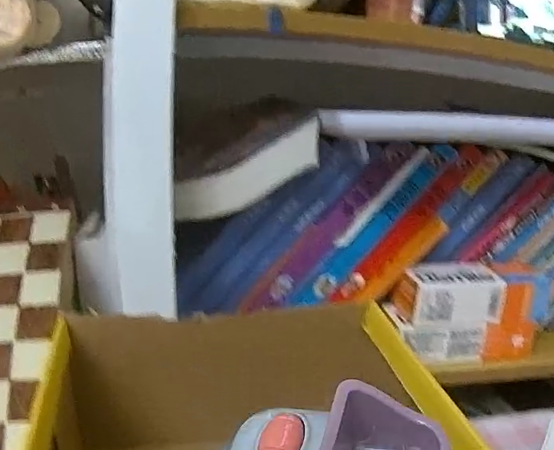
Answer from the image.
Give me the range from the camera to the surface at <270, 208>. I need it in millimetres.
I'd estimate 520 millimetres.

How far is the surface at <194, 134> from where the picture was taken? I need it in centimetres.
I'd estimate 64.2 centimetres.

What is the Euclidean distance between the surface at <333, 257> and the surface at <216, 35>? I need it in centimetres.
Close to 22.2 centimetres.

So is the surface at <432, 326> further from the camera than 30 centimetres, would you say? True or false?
true

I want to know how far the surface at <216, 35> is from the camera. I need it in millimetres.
The depth is 492 millimetres.

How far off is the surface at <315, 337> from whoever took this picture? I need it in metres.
I'd say 0.450 metres.

